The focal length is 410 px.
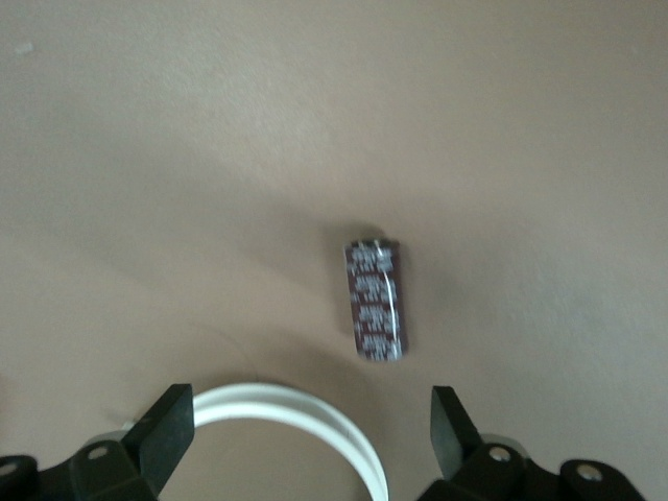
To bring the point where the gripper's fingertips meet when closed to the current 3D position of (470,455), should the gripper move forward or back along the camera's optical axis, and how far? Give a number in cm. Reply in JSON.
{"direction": "back", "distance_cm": 5.5}

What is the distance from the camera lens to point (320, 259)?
23.4 centimetres

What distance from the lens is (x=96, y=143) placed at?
0.23 m

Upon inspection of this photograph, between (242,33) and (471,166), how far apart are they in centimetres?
14.0

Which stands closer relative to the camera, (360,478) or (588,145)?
(588,145)

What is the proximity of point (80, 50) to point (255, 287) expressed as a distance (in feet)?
0.52

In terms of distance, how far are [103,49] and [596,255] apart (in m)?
0.29

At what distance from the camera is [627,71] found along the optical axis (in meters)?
0.21

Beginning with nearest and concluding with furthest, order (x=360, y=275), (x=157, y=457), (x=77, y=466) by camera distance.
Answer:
1. (x=77, y=466)
2. (x=157, y=457)
3. (x=360, y=275)

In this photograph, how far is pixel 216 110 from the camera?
8.65 inches

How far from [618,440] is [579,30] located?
0.780 feet

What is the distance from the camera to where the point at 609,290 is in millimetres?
229

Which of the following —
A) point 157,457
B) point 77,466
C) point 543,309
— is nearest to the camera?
point 77,466

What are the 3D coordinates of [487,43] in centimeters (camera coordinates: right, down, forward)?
(7.8, -10.9, 20.7)

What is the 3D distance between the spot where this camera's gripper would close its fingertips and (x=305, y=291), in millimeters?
85

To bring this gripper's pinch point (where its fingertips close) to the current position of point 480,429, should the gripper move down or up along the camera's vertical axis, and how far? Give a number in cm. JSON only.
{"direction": "down", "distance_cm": 4.6}

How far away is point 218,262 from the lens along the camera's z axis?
237 millimetres

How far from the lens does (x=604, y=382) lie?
0.24 metres

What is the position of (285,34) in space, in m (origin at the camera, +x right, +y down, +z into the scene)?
(-0.027, -0.115, 0.210)

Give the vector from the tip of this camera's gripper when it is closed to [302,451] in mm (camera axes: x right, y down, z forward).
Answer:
(-12, 64, 94)

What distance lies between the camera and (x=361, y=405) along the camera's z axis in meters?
0.25

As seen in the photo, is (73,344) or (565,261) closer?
(565,261)

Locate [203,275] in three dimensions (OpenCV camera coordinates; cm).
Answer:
(-7.9, 1.2, 23.9)

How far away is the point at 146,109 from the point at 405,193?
15.0cm

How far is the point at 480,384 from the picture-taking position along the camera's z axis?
0.24 meters

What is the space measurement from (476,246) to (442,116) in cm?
7.4
